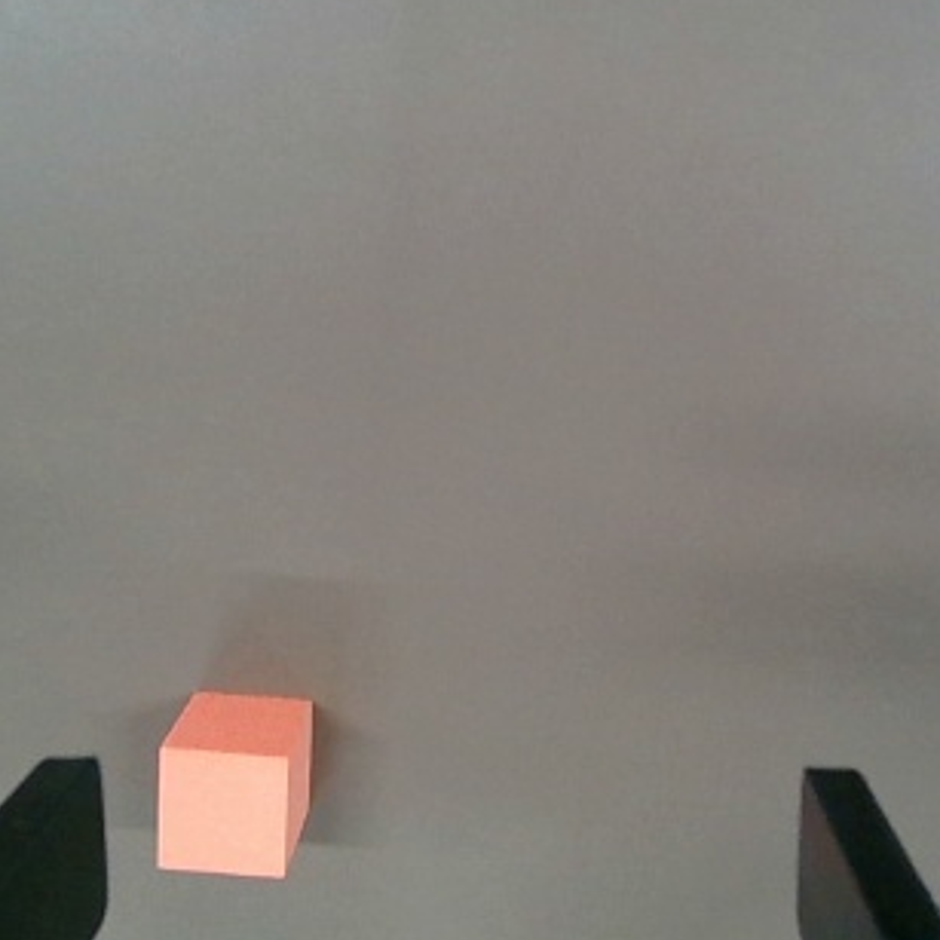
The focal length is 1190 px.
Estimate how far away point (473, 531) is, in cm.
58.5
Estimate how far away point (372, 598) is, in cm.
59.2
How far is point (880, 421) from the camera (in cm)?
57.6
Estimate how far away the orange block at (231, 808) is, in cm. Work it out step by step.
Physical span ≈ 8.0 cm
Endpoints: (228, 871), (239, 697)
Span in pixels = √((239 - 228)² + (871 - 697)²) = 174 px
Depth = focal length · physical span / span in pixels = 1190 · 8.0 / 174 = 54.7 cm
